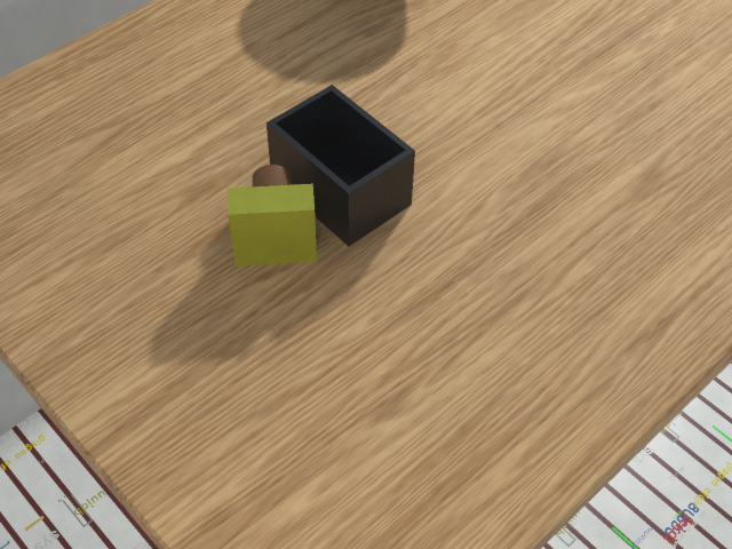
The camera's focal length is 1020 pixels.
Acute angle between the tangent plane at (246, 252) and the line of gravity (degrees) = 0
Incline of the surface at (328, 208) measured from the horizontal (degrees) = 90
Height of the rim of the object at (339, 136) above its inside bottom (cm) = 6.0
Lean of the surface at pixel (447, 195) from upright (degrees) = 90
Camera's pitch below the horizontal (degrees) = 52
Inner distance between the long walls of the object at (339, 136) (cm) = 6.0
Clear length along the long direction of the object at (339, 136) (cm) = 9.2
